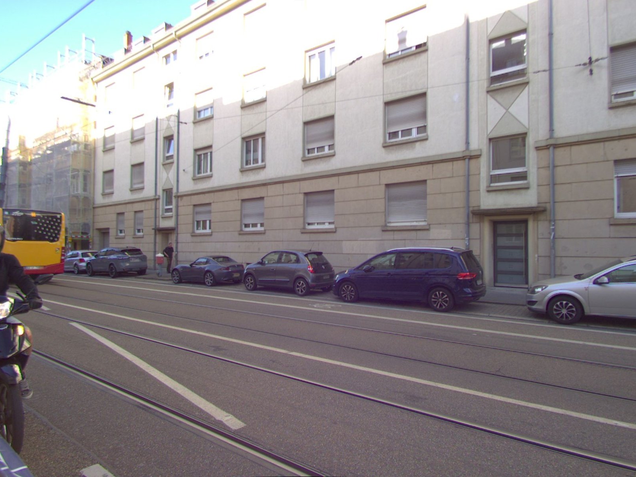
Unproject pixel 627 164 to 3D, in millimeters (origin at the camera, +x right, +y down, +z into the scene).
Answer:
(8756, -2028, 11624)

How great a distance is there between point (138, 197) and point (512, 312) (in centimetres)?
2422

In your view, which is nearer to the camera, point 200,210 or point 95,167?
point 200,210

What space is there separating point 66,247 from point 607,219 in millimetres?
19407

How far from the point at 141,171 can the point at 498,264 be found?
23.3 meters

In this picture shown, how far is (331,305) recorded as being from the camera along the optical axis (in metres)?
11.2

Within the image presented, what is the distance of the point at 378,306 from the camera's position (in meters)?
11.4

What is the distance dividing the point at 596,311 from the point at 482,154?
6673mm

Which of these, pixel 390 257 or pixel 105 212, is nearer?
pixel 390 257

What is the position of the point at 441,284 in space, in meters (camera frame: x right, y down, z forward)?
(3.18, 1.15, 10.40)

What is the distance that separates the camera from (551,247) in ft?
41.0

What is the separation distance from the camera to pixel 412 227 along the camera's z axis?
15.0 metres

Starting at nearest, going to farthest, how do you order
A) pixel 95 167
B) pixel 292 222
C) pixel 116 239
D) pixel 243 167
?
pixel 292 222
pixel 243 167
pixel 116 239
pixel 95 167

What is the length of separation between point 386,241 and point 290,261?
4115 millimetres

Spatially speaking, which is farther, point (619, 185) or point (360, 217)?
point (360, 217)

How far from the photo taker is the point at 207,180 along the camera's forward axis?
22.3 m

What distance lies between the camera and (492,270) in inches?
536

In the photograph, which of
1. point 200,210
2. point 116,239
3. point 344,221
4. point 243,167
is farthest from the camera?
point 116,239

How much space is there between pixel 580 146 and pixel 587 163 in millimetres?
562

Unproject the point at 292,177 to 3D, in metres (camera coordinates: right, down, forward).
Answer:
(-1.21, -2.79, 18.44)

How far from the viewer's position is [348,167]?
1678cm

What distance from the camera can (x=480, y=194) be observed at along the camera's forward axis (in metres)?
13.7

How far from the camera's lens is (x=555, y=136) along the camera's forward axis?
41.0 feet
